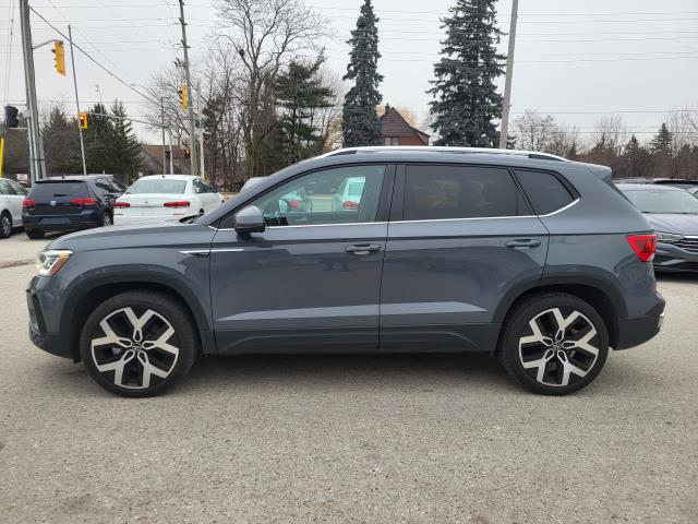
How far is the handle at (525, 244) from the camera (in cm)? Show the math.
Endpoints: (505, 243), (541, 243)
Actual size ≈ 22.0 cm
Size in pixels = 541 - 505 = 36 px
Focal length ≈ 520 px
Distance from the camera = focal length × actual size / size in pixels = 520 × 22.0 / 36 = 317.8 cm
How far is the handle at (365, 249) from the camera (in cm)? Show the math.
Endpoints: (344, 249), (381, 249)
Actual size ≈ 22.7 cm
Size in pixels = 381 - 344 = 37 px
Distance from the camera = focal length × actual size / size in pixels = 520 × 22.7 / 37 = 319.0 cm
